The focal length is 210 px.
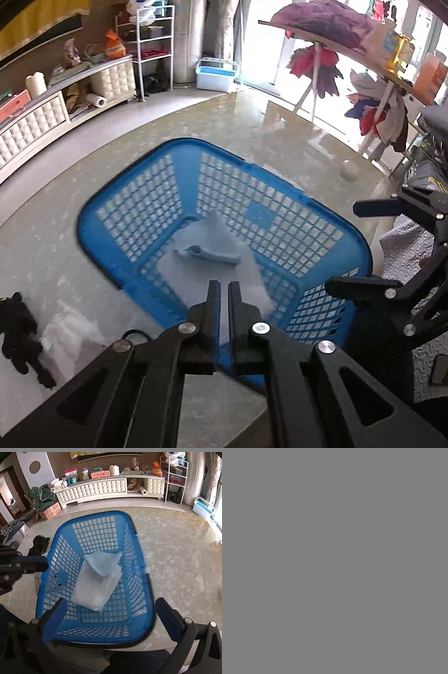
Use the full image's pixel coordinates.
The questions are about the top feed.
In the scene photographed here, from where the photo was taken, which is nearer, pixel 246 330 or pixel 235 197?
pixel 246 330

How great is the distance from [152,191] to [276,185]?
142 millimetres

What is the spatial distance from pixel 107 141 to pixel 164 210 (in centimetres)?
115.8

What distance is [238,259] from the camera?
0.23 metres

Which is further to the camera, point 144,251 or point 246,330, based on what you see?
point 144,251

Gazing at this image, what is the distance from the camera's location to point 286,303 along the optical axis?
0.884 ft

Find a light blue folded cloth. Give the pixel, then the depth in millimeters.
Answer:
[209, 241], 241 millimeters

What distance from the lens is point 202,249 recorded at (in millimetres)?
230

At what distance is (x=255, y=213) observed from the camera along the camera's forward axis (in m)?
0.26

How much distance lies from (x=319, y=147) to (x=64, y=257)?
24.88 inches

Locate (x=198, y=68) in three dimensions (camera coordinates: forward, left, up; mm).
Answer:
(1473, 217, 1364)

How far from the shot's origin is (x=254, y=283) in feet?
0.76

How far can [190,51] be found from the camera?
4.356ft

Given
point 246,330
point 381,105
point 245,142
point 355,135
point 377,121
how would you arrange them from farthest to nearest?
1. point 355,135
2. point 377,121
3. point 381,105
4. point 245,142
5. point 246,330

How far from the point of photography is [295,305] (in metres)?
0.27

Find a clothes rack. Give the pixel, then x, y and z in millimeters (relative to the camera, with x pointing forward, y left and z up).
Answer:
(375,104), at (566, -588, 474)

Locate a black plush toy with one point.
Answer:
[18, 331]

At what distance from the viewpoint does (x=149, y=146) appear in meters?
0.43

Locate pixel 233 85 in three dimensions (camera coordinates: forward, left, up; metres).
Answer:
(1.660, -0.086, 1.292)

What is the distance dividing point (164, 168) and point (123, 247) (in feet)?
0.35

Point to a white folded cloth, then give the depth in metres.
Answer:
(185, 276), 0.225 metres

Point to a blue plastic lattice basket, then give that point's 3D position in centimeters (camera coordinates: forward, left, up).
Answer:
(306, 238), at (23.1, -9.5, -1.6)
